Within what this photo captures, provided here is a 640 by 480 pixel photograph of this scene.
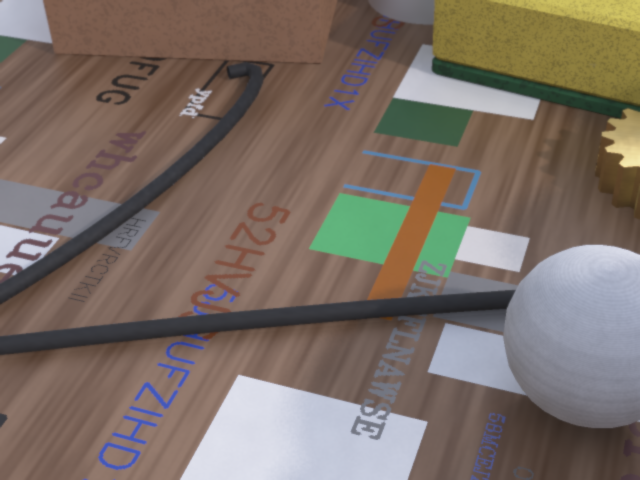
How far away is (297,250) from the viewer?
0.298 metres

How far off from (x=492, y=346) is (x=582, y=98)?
12.1 centimetres

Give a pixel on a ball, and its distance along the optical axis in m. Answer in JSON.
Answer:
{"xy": [579, 336], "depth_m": 0.218}

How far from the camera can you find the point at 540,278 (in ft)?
0.754

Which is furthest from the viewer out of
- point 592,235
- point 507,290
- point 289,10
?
point 289,10

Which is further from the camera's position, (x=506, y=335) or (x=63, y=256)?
(x=63, y=256)

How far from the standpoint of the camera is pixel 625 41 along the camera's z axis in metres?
0.328

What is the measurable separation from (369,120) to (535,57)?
61mm

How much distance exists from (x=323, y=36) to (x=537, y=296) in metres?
0.185

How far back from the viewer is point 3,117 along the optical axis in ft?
1.179

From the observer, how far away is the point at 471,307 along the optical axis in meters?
0.273

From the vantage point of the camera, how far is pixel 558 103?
0.354 metres

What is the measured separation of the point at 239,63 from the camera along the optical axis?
1.227 feet

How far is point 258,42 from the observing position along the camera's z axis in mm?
378

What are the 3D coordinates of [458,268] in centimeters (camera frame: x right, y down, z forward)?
(4.0, 0.8, 29.0)

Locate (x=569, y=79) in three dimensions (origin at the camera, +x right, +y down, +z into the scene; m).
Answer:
(0.086, -0.055, 0.346)

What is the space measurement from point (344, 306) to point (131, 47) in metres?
0.167

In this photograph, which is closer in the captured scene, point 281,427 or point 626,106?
point 281,427
